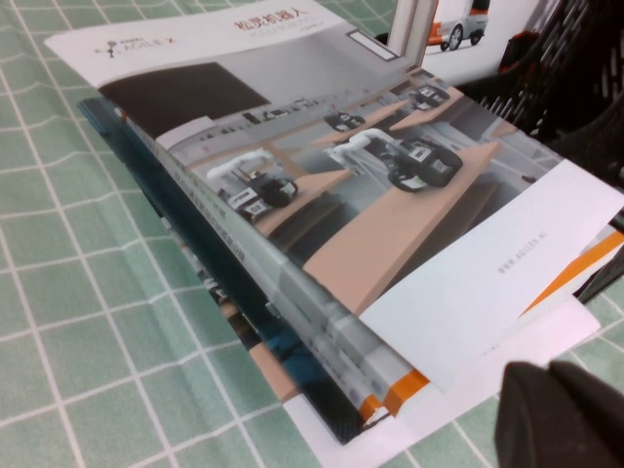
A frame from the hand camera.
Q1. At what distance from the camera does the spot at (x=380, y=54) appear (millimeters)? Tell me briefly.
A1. About 426 mm.

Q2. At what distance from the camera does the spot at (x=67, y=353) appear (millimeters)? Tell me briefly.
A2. About 331 mm.

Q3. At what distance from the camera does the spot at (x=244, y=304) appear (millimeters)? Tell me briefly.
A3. About 310 mm.

